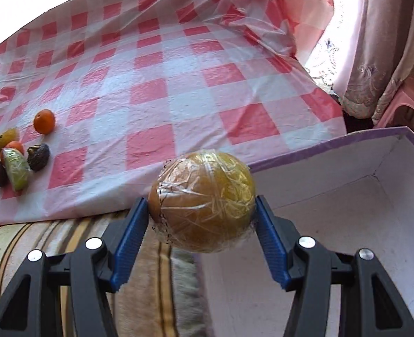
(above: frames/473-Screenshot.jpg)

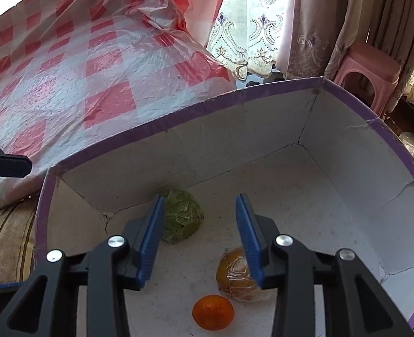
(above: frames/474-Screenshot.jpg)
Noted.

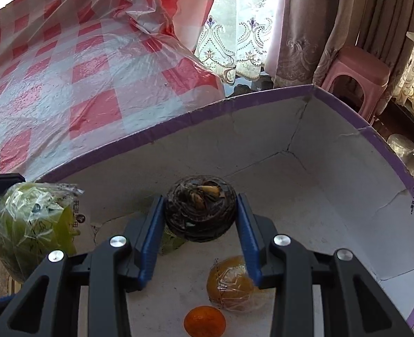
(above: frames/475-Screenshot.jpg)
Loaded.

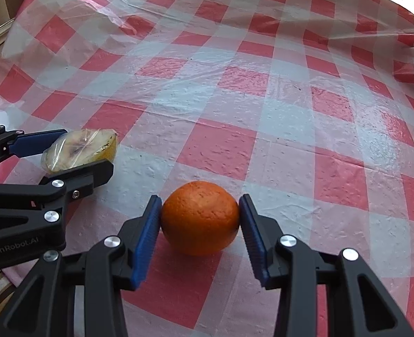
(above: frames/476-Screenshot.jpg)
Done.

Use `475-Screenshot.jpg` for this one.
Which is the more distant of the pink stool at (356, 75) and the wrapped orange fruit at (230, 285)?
The pink stool is deeper.
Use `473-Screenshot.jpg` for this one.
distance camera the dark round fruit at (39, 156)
Its depth is about 22.1 cm.
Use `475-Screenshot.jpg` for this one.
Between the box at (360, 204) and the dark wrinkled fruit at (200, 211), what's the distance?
Estimated: 20.8 cm.
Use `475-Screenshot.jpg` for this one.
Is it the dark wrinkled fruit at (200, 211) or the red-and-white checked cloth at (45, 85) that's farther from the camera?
That's the red-and-white checked cloth.
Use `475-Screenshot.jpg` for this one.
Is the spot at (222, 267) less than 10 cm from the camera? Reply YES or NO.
NO
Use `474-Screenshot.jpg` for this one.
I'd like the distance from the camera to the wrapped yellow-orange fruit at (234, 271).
Its depth is about 18.5 cm.
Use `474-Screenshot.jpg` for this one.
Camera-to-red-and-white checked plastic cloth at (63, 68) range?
I'd say 26.8 cm.
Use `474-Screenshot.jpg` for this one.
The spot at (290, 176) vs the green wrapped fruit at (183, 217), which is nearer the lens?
The green wrapped fruit at (183, 217) is in front.
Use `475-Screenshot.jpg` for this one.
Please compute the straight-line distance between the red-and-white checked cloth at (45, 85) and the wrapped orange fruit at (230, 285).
Roughly 34.5 cm.
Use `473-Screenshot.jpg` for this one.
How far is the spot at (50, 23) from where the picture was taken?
Its depth is about 42.5 cm.
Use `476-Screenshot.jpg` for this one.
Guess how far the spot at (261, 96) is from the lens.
I'd estimate 22.4 cm.
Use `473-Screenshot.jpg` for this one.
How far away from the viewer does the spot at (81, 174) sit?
Looks like 21.9 cm.
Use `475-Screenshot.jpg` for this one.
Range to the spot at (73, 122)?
18.5 cm or so.
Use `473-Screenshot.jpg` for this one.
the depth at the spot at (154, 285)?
The spot at (154, 285) sits about 15.0 cm away.
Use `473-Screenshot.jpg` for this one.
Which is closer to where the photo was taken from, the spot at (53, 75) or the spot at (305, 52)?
It looks like the spot at (305, 52) is nearer.
